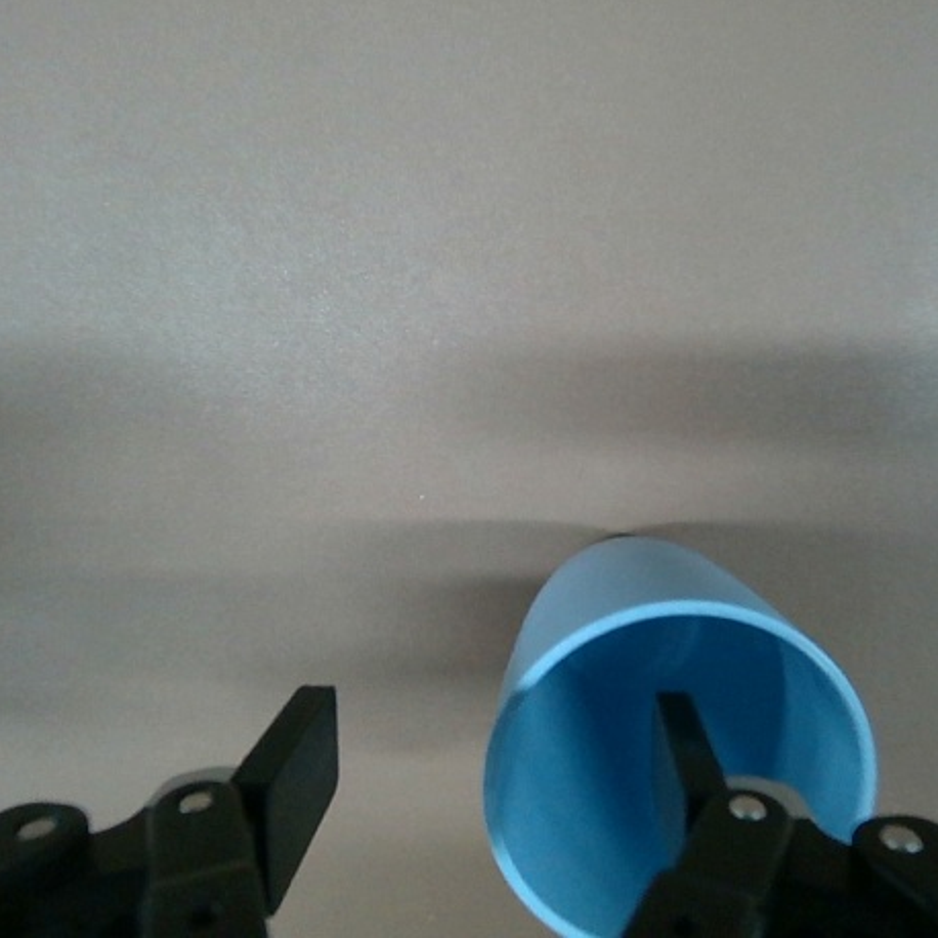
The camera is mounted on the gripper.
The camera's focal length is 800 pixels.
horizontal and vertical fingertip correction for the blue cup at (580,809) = 2.0cm right, 2.9cm down
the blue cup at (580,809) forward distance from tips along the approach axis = 3.0cm
